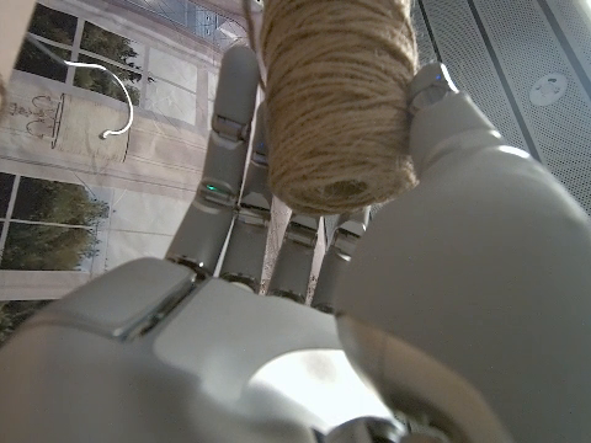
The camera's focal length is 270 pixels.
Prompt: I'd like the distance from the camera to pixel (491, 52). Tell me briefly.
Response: The image puts pixel (491, 52) at a depth of 1188 millimeters.

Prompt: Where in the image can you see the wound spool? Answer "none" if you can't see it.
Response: (336, 105)

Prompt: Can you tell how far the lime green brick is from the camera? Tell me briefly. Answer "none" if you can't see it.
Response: none

